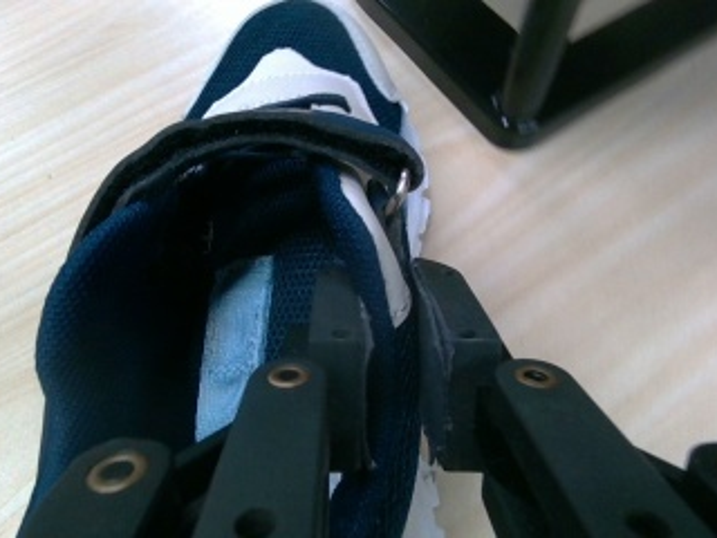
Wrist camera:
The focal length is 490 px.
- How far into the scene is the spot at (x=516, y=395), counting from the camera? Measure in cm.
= 6.8
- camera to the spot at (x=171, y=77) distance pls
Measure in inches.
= 8.9
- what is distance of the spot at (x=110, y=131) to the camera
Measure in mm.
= 216
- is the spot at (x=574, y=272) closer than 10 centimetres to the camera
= nope
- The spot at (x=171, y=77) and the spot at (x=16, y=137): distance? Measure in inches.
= 3.0
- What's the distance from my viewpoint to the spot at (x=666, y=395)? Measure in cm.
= 16.2
